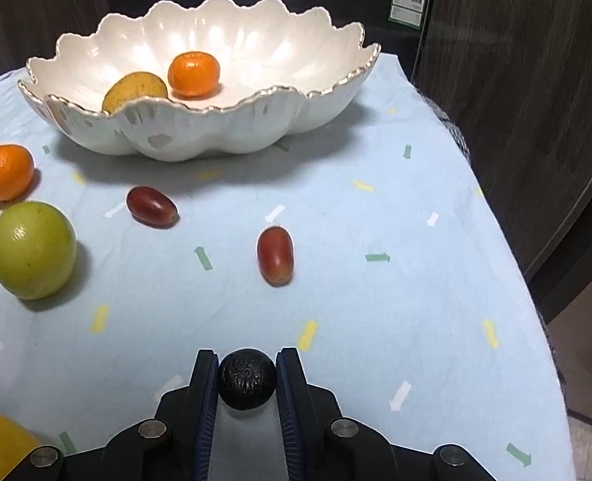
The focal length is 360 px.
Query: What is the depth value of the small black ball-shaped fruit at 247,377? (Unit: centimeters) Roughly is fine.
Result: Approximately 11 cm.
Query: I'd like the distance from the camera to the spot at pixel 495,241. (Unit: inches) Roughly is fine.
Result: It's roughly 8 in from the lens.
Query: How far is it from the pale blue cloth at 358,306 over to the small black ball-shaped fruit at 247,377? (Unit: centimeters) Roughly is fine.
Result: Roughly 7 cm in a straight line.
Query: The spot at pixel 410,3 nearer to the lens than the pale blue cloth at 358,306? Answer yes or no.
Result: No.
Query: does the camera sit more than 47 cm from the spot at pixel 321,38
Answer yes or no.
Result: No.
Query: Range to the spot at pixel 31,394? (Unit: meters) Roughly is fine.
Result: Its depth is about 0.12 m.
